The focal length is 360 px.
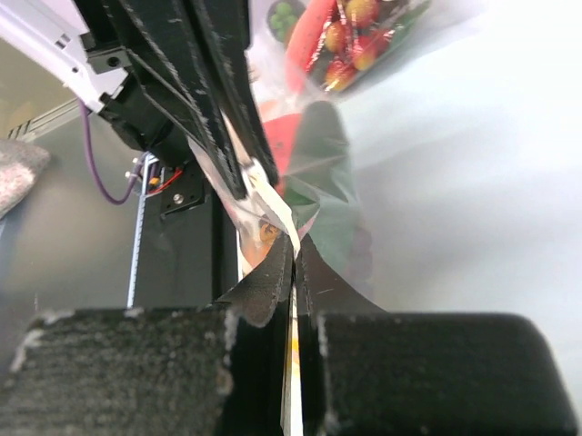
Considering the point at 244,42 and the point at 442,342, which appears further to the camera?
the point at 244,42

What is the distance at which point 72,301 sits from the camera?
17.90 inches

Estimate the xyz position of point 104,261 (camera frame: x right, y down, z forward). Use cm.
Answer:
(-26.9, 4.9, 46.7)

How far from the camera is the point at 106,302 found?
1.417ft

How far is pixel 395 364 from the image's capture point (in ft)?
0.121

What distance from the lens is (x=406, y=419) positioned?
3.5 centimetres

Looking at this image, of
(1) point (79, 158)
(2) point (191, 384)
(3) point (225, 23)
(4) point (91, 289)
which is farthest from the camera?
(1) point (79, 158)

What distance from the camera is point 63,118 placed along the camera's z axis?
2.374ft

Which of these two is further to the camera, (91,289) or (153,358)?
(91,289)

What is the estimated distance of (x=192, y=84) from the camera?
0.134 m

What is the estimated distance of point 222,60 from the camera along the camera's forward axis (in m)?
0.136

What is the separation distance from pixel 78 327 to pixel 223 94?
0.123 metres

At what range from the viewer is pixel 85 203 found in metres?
0.538

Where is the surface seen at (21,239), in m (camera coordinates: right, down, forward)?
(-0.466, 0.023, 0.562)

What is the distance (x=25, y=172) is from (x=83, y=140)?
11.0cm

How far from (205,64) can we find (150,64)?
21mm
